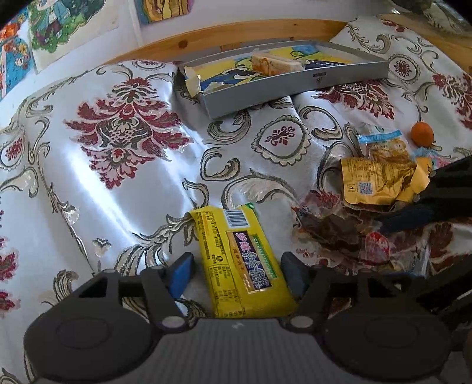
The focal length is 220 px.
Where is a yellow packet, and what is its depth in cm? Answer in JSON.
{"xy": [246, 283], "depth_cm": 12.6}
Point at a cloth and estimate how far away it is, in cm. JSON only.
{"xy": [109, 156], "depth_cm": 19.7}
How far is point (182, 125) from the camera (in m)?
0.256
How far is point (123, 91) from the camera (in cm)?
24.9
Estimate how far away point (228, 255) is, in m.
0.141
